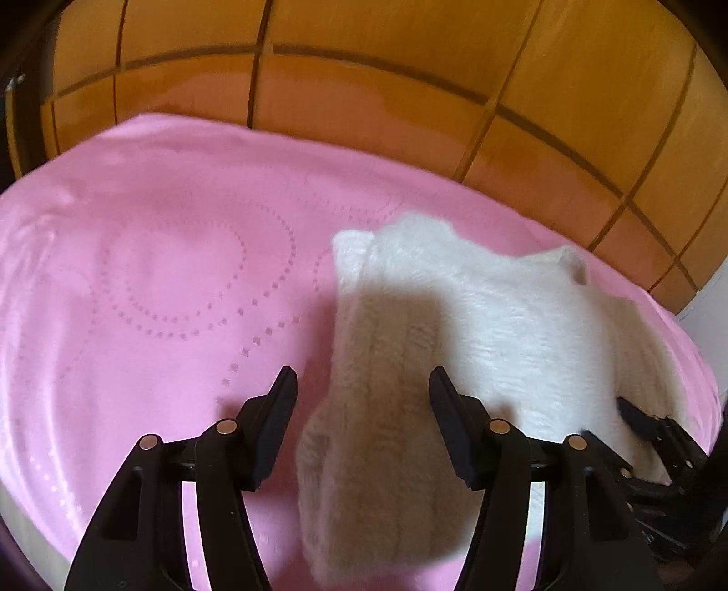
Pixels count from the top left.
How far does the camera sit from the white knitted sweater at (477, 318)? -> 153 mm
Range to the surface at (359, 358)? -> 128 mm
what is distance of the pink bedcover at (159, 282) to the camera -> 135 mm
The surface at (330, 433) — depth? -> 108 mm
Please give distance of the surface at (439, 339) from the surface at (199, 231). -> 173 mm
